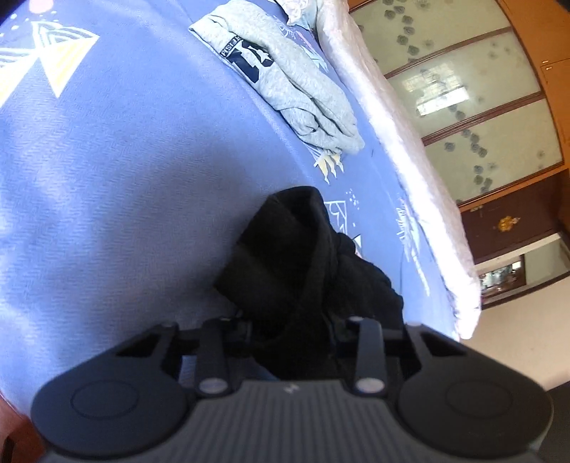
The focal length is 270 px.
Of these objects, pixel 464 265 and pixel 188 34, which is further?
pixel 464 265

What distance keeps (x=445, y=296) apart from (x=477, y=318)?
0.350 metres

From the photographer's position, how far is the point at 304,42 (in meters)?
0.569

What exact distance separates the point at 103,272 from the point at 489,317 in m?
2.705

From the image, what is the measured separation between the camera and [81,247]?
0.095m

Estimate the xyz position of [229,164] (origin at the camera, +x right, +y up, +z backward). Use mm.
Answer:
(-50, 64, -202)

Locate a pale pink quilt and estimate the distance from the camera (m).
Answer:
[398,150], 0.808 m

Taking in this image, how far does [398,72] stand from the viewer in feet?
5.433

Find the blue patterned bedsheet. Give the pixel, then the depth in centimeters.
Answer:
[118, 185], 11.9 centimeters

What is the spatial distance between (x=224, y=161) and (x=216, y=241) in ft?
0.231

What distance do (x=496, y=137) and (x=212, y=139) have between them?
7.872ft

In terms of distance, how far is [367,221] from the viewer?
43.6 centimetres

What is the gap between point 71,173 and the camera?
0.316 feet

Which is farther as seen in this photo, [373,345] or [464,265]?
[464,265]

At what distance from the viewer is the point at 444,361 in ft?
0.205

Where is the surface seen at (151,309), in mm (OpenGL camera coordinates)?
(-71, -33, -118)

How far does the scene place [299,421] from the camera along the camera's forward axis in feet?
0.155

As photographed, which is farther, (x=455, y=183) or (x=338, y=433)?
(x=455, y=183)

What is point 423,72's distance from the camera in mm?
1581

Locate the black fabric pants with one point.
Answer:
[299, 263]
